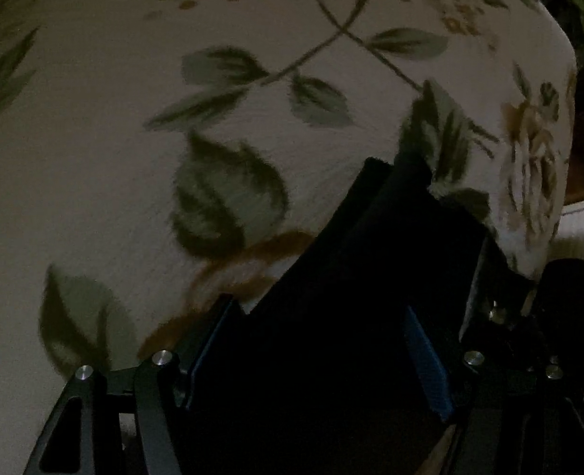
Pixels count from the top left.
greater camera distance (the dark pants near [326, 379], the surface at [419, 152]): the surface at [419, 152]
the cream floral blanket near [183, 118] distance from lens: 12.6 centimeters
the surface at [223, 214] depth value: 12.4 centimeters
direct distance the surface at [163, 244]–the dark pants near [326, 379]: 9.2 centimeters
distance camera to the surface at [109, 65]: 12.4 centimeters
